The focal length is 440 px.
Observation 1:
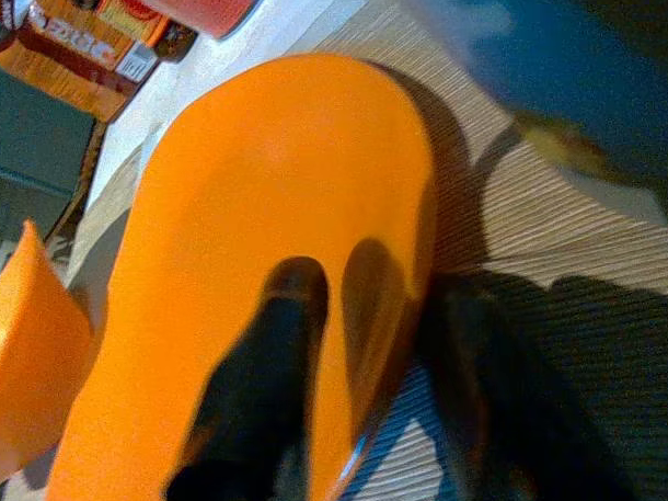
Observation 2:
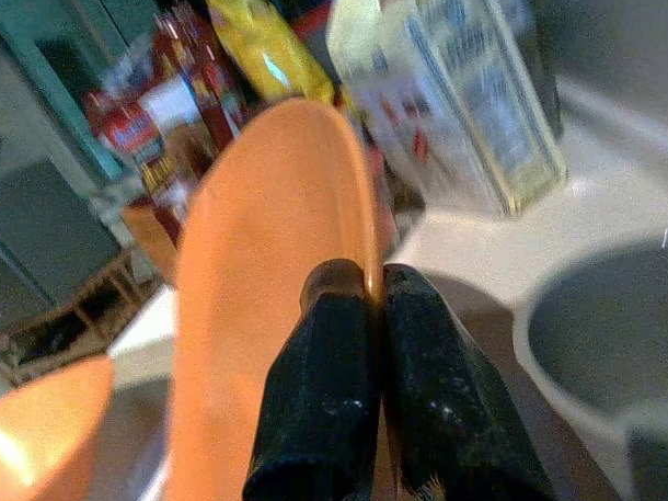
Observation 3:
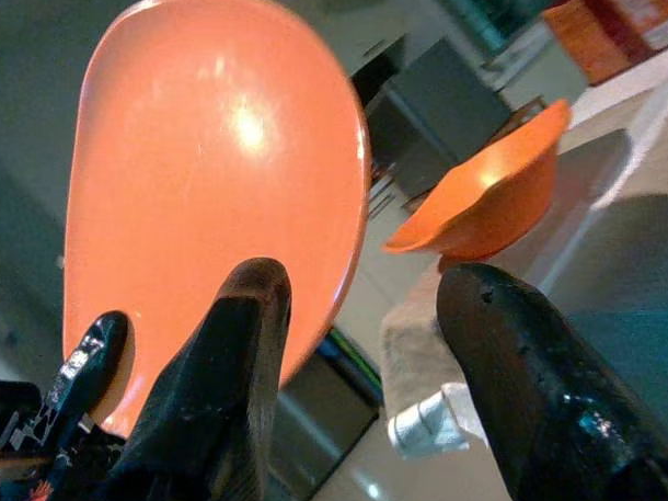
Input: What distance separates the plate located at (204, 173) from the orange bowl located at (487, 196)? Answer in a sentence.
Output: My estimate is 9in.
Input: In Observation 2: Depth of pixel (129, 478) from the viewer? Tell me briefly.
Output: Around 12in.
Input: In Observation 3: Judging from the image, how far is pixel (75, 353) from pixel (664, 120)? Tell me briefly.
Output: Best guess: 18in.
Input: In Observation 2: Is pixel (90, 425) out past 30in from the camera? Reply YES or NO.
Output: NO
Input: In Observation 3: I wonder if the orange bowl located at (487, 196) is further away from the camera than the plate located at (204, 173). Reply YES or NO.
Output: YES
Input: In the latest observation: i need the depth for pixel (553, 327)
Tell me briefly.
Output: 3in.
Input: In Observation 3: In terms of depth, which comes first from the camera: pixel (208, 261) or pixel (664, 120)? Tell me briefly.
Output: Pixel (208, 261).
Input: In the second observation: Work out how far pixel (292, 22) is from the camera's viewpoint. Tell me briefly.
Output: Maybe 17in.
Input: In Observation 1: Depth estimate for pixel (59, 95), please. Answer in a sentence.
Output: That's 17in.
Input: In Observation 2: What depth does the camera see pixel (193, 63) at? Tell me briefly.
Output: Depth: 17in.
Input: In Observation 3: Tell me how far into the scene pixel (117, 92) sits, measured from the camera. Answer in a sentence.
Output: Its depth is about 10in.
